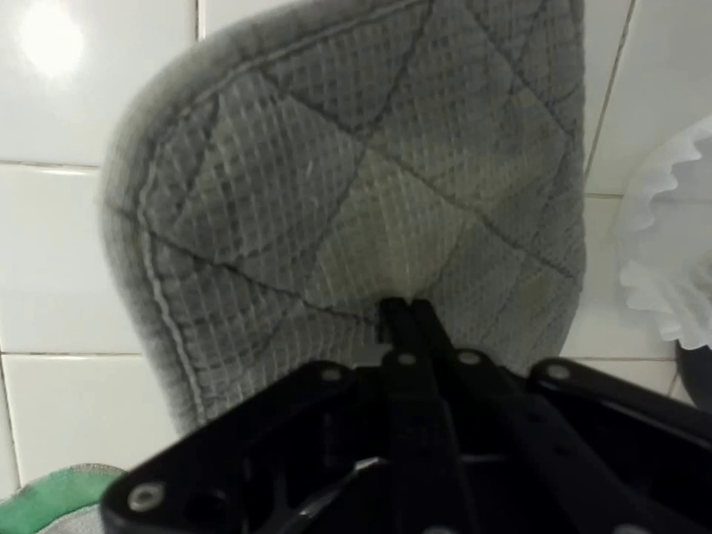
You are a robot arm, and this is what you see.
Along the viewing direction, how far away is the spot at (213,348)? Report lengths in cm. Answer: Approx. 14.5 cm.
Compute the depth of the grey quilted mat near (293,200) in camera coordinates. Report lengths in cm. Answer: Approx. 14.1 cm.
Given the spot at (331,313) and the spot at (54,301), return the one farther from the camera. Answer: The spot at (54,301).
